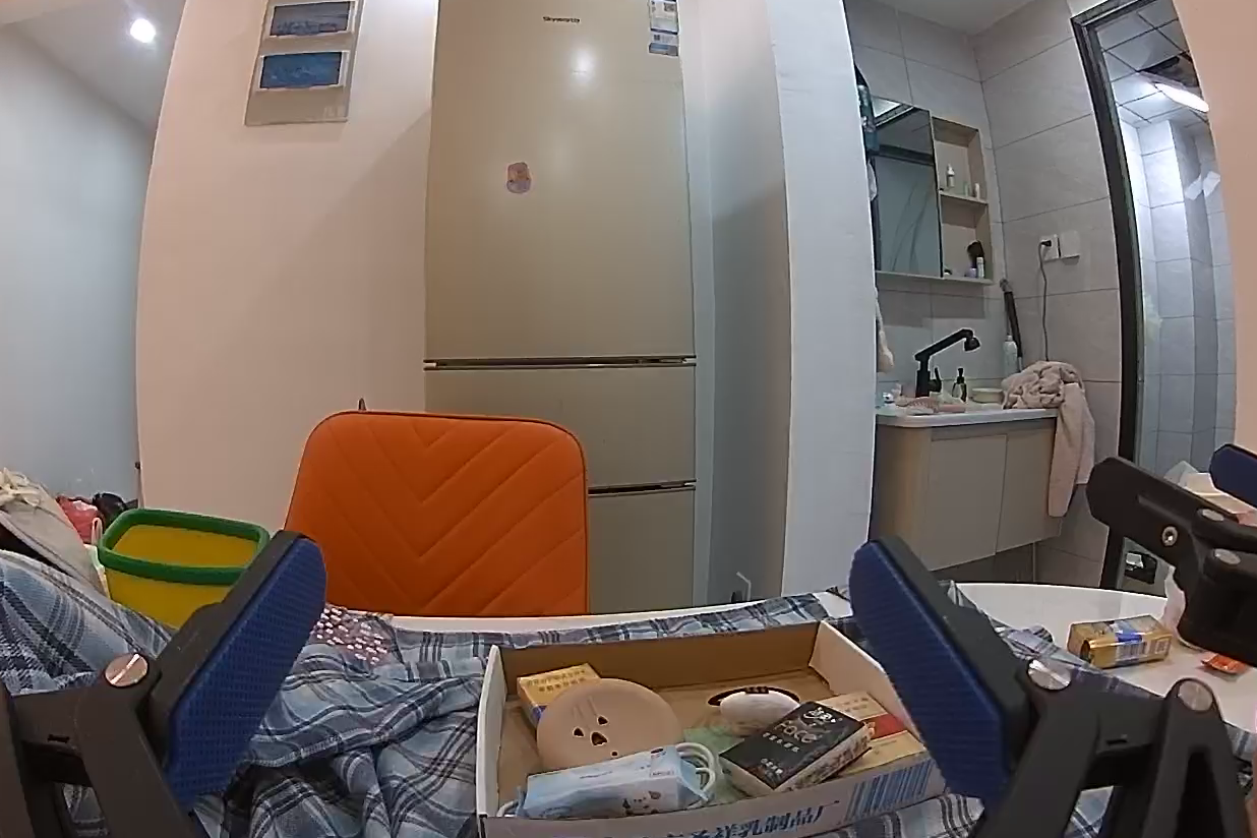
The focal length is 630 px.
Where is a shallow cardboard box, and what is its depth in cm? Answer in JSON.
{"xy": [815, 661], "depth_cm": 40.5}
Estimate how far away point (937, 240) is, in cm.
190.8
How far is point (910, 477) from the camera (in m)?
1.415
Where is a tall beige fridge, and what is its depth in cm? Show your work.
Pixel: (560, 252)
Opposite edges: (427, 295), (692, 295)
Size in the image = 692 - 427 = 265 px
Real size ~ 51.7 cm
Depth = focal length * real size / size in the image = 630 * 51.7 / 265 = 122.9 cm
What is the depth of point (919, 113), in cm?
189.1
